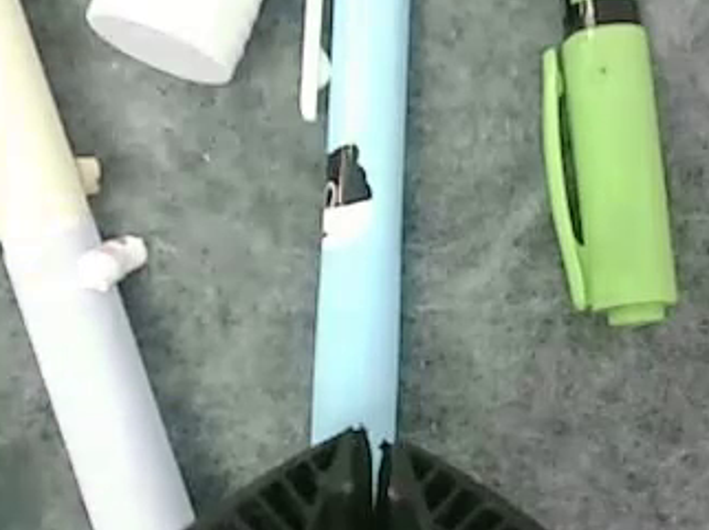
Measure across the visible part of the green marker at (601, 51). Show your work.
Real size ≈ 1.5 cm
Opposite edges: (542, 58), (649, 47)
Size in pixels = sqrt((649 - 542)^2 + (58 - 47)^2) = 108 px
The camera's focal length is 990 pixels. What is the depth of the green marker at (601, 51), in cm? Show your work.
Distance = focal length * real size / size in pixels = 990 * 1.5 / 108 = 13.8 cm
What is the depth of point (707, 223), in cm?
14.6
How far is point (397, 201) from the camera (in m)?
0.137
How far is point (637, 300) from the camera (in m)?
0.134
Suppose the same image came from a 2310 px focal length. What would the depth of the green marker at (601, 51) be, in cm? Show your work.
Distance = focal length * real size / size in pixels = 2310 * 1.5 / 108 = 32.1 cm
